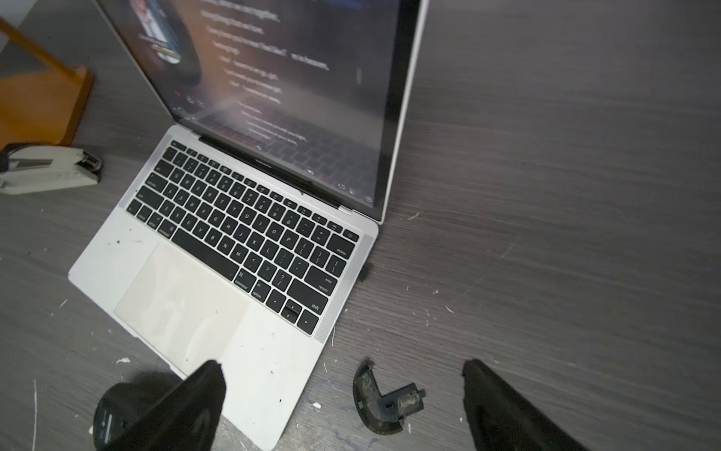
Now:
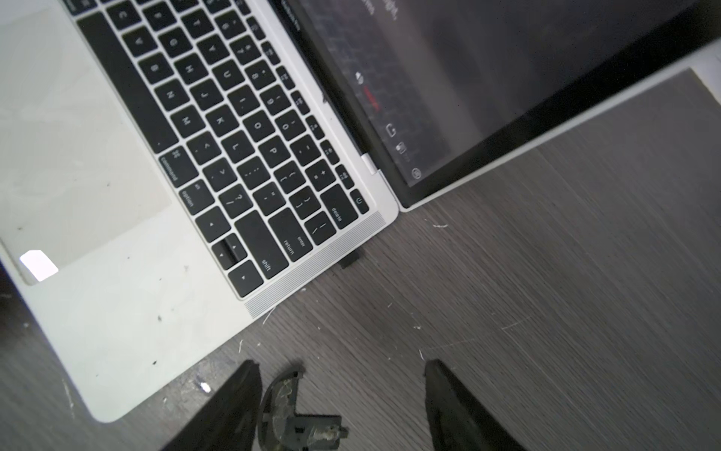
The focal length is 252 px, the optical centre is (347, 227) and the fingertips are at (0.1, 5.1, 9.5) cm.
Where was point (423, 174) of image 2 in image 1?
[372, 194]
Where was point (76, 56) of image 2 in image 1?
[177, 257]
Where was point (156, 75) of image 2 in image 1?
[215, 240]
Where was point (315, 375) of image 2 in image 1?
[381, 362]
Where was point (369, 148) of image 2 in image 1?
[340, 201]
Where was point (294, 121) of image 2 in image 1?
[292, 215]
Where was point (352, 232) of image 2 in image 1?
[356, 256]
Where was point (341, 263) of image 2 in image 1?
[359, 279]
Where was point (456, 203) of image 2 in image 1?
[416, 195]
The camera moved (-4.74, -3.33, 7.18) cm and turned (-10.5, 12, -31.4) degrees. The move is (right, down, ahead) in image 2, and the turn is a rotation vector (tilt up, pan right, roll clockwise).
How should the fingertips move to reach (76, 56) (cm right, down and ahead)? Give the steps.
Match in image 1: (177, 257)
Lens distortion: small, but non-square pixels can throw off triangulation
Estimated depth ≈ 15.6 cm
Right of the camera ≈ -16.8 cm
Down from the camera ≈ -9.9 cm
From the fingertips = (right, down, depth) - fingertips = (-16.8, -9.9, 15.6) - (0.1, 5.1, 9.5) = (-16.9, -15.0, 6.1) cm
Between the fingers? no
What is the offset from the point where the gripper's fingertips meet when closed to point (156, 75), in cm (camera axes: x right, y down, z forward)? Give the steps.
Match in image 1: (215, 240)
Lens distortion: small, but non-square pixels can throw off triangulation
Estimated depth ≈ 16.3 cm
Right of the camera ≈ -12.3 cm
Down from the camera ≈ -9.2 cm
From the fingertips = (right, down, depth) - fingertips = (-12.3, -9.2, 16.3) - (0.1, 5.1, 9.5) = (-12.4, -14.3, 6.8) cm
Between the fingers? no
